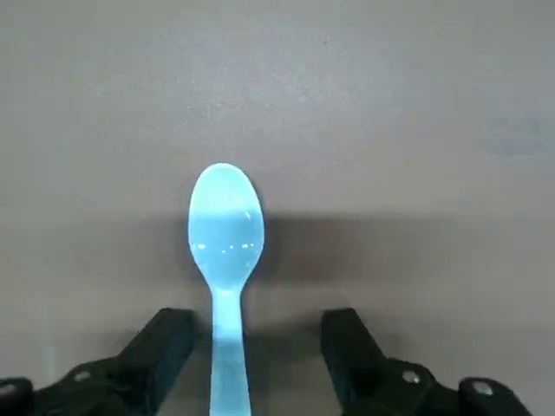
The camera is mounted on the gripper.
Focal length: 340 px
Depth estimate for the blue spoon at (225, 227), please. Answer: 14.0 cm
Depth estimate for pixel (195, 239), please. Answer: 14.1 cm
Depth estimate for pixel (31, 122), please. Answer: 14.3 cm
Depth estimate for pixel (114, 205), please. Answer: 14.8 cm
